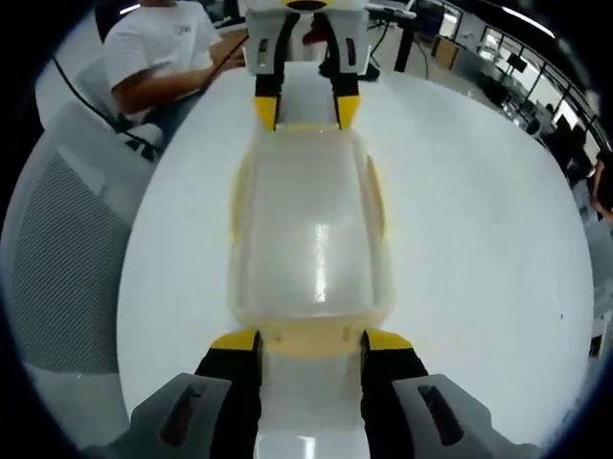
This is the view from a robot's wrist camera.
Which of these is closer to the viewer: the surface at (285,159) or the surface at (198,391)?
the surface at (198,391)
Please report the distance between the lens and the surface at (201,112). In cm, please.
22.2 cm
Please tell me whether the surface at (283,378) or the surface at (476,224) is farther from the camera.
the surface at (476,224)
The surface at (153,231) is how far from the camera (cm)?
15.1 cm
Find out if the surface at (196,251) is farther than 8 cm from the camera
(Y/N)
Y
